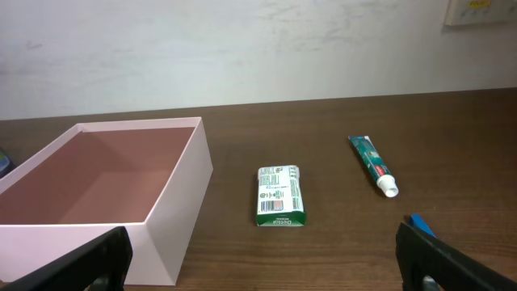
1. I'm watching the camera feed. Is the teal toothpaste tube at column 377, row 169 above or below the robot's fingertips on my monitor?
above
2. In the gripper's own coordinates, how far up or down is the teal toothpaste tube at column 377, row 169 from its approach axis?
down by 104 mm
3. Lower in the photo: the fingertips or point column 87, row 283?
point column 87, row 283
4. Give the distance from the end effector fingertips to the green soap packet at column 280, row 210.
approximately 203 mm
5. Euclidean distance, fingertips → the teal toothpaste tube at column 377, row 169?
approximately 301 mm
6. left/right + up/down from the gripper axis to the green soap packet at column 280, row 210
right by 26 mm / down by 117 mm
